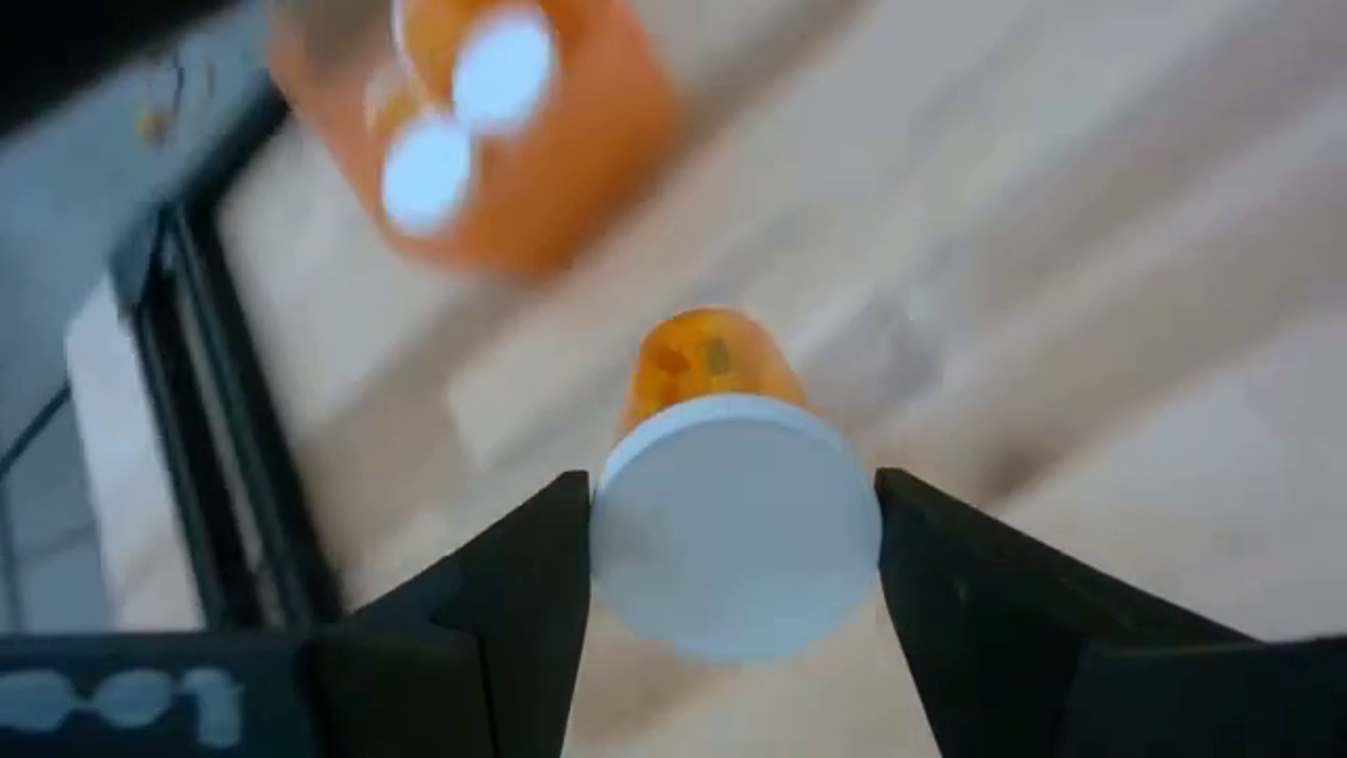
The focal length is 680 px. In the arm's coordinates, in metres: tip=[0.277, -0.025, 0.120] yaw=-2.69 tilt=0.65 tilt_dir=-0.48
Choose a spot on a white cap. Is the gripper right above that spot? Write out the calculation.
White cap: pixel (737, 527)
Going straight down, the gripper lands at: (740, 504)
Error right in the image ≈ 0.002 m
Error up in the image ≈ -0.003 m
Image right, in the arm's axes = (cos(yaw), sin(yaw)) = (cos(-2.69), sin(-2.69)) = (-0.900, -0.436)
Image up, in the arm's axes = (-sin(yaw), cos(yaw)) = (0.436, -0.900)
Move = error right · image right + error up · image up = 0.002 · (-0.900, -0.436) + (-0.003) · (0.436, -0.900) = (-0.003, 0.002) m
New position = tip + move = (0.277, -0.025) + (-0.003, 0.002) = (0.274, -0.023) m
Distance to move = √((-0.003)² + 0.002²) = 0.004 m
Lined up (within 0.02 m)? 0.004 < 0.02, so yes
